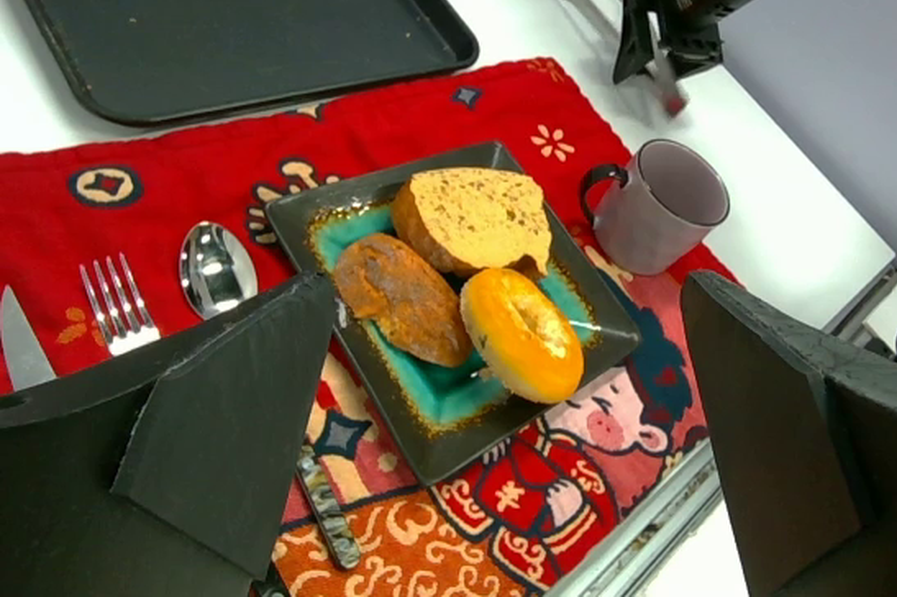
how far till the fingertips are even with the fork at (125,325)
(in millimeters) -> 89 mm or so.
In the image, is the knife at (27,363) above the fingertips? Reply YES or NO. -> NO.
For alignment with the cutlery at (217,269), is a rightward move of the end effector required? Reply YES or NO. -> NO
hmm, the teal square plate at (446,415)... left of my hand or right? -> I'm going with left.
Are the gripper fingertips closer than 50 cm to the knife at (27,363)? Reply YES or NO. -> YES
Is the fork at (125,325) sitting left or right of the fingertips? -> Left, I think.
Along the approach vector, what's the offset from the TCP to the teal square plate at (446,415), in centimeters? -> Something like 6.8 cm.
